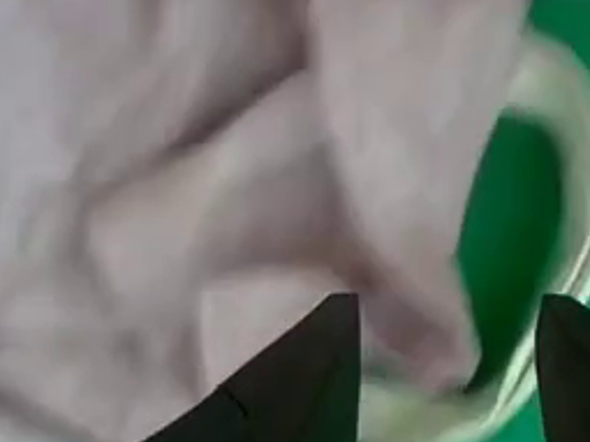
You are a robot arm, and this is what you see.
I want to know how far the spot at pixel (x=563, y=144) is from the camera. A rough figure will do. 28 cm
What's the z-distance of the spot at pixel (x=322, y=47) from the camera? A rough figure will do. 23 cm
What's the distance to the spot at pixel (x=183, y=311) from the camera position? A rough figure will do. 25 cm
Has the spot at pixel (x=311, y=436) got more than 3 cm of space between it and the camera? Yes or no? Yes
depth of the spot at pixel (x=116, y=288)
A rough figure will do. 25 cm
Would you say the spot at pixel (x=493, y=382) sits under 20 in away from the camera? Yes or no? Yes
